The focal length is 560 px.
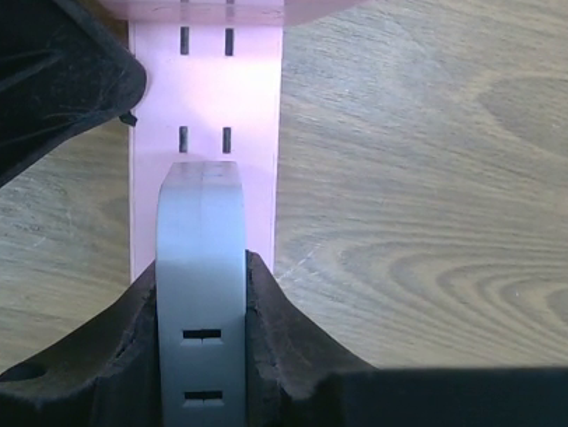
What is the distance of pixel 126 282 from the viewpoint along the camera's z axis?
0.613 feet

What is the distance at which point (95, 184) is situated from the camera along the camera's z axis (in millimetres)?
177

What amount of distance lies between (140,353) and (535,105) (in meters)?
0.166

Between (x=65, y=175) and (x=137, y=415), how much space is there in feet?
0.348

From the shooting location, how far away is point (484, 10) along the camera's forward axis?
0.188 m

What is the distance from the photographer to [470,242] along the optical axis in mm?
207

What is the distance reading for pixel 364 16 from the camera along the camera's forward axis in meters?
0.181

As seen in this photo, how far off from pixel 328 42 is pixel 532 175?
0.290 ft

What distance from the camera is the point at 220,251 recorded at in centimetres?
10.2

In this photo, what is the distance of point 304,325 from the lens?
3.89 inches

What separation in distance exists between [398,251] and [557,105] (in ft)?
0.246

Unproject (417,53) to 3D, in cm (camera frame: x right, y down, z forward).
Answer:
(4.4, -5.3, 18.7)

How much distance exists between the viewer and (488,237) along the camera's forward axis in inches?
8.19

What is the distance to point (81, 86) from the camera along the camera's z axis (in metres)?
0.122

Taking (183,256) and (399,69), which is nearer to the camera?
(183,256)

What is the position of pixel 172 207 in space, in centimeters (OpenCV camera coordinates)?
(-2.1, -0.1, 10.2)

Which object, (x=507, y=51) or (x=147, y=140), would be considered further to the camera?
(x=507, y=51)

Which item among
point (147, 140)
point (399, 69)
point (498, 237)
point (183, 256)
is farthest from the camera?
point (498, 237)

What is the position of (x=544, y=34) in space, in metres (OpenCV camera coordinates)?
(0.088, -0.061, 0.194)

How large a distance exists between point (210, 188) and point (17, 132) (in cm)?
4.4

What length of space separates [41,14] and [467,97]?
14.3 centimetres

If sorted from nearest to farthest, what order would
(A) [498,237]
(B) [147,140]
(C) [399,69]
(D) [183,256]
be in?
(D) [183,256], (B) [147,140], (C) [399,69], (A) [498,237]

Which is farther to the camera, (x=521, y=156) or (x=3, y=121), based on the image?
(x=521, y=156)
